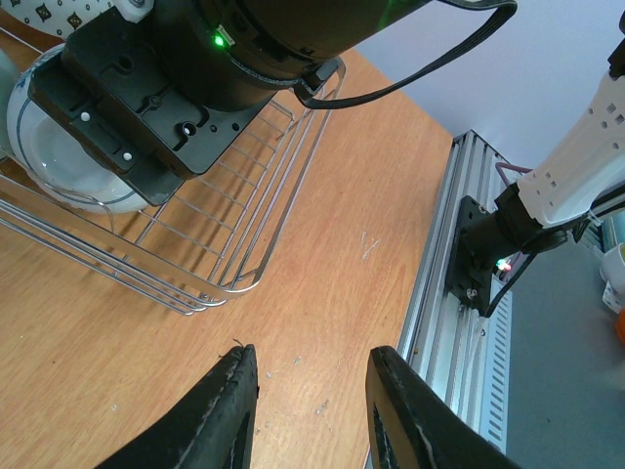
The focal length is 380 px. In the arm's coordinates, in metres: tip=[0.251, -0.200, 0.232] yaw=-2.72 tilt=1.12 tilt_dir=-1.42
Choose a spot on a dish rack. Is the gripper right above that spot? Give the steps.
Dish rack: at (191, 253)
Where the gripper would land: (150, 442)
Offset right in the picture ~ 0.000 m
Offset up in the picture ~ 0.148 m
Picture right, in the arm's axes = (cos(yaw), sin(yaw)) = (cos(-2.72), sin(-2.72)) = (-0.912, -0.409)
Picture up, in the arm's axes = (-sin(yaw), cos(yaw)) = (0.409, -0.912)
Move = offset right * picture right + offset up * picture up = 0.000 * (-0.912, -0.409) + 0.148 * (0.409, -0.912) = (0.061, -0.135) m
New position = tip + move = (0.251, -0.200) + (0.061, -0.135) = (0.312, -0.335) m
Distance to move = sqrt(0.061**2 + (-0.135)**2) = 0.148 m
Lined up (within 0.02 m)? 0.148 >= 0.02, so no
